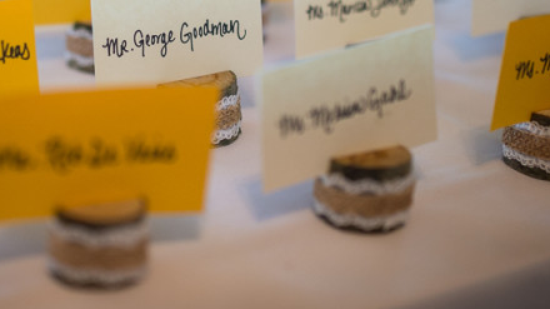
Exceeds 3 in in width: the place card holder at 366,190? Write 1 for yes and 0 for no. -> 0
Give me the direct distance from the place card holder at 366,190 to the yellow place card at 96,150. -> Roughly 4.4 in in a straight line.
